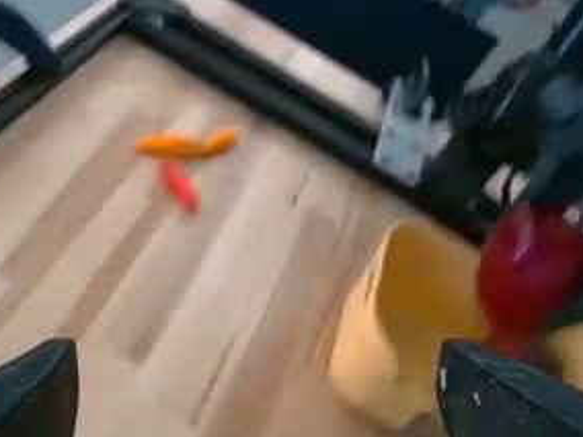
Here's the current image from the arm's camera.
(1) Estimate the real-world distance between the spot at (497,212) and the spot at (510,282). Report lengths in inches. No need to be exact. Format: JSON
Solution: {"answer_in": 12}
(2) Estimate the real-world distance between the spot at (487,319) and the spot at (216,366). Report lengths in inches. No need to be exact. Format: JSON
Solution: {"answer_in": 7}
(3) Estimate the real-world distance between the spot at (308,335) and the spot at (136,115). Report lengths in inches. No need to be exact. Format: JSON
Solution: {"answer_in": 10}
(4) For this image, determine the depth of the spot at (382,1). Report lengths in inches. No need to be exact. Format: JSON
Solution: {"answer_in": 61}
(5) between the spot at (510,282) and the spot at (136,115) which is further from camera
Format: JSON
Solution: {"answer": "spot at (136,115)"}
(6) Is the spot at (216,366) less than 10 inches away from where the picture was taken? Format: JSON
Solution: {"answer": false}
